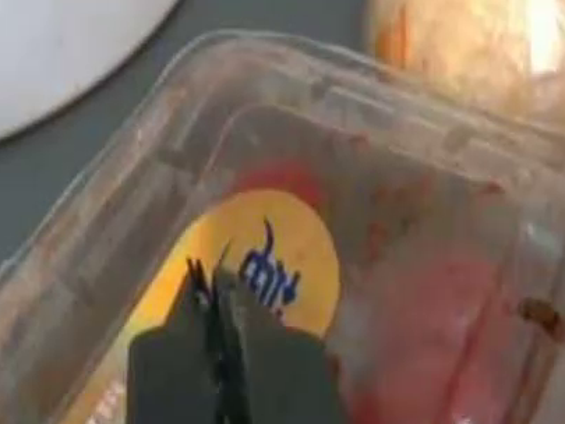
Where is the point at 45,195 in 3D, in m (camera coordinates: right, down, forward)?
(-0.068, -0.004, 0.189)

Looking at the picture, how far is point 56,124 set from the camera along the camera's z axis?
0.681 ft

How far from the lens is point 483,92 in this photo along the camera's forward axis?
0.530 ft

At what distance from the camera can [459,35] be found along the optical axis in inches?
6.39

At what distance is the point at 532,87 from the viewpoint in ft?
0.509

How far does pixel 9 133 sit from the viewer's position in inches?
8.00

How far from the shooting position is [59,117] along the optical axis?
21.0 centimetres

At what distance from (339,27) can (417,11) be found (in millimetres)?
56

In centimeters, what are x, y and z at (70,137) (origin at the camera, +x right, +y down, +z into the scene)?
(-6.5, -1.8, 20.5)

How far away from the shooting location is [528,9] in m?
0.154

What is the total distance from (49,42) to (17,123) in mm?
22

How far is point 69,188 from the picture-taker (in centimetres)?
18.9

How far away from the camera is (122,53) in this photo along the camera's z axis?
0.223 m

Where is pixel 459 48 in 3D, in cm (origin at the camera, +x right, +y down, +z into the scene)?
(3.8, -2.7, 16.2)

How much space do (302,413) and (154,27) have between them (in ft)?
0.502

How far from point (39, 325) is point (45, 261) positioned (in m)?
0.014
